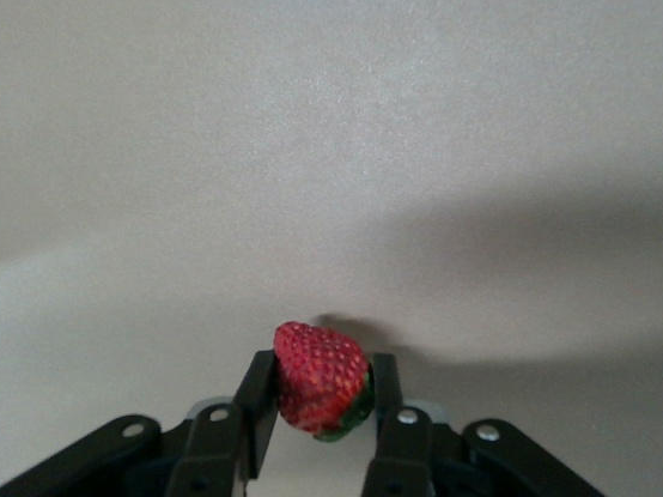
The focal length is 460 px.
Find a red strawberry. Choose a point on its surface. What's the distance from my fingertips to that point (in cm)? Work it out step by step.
Where the fingertips would meet: pixel (327, 380), depth ≈ 16.4 cm
Red strawberry: pixel (324, 380), depth ≈ 13.2 cm
Forward = object depth − fingertip depth = 13.2 − 16.4 = -3.2 cm
Right of the fingertips ≈ 0.1 cm
Down from the fingertips ≈ -1.1 cm
Total distance = √(forward² + right² + down²) = √((-3.2)² + 0.1² + (-1.1)²) = 3.4 cm
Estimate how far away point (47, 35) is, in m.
0.196
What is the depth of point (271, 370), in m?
0.146
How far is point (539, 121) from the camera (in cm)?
14.5
